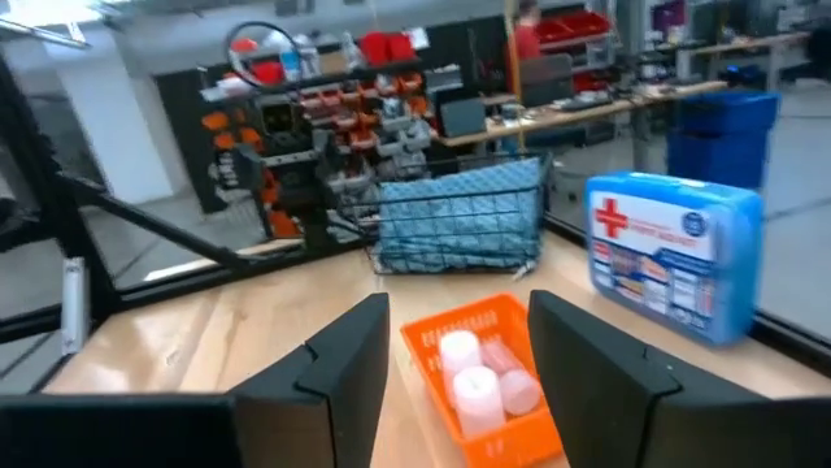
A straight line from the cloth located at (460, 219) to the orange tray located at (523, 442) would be 0.332m long.
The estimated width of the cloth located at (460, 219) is 0.225m.
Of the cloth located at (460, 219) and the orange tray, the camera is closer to the orange tray.
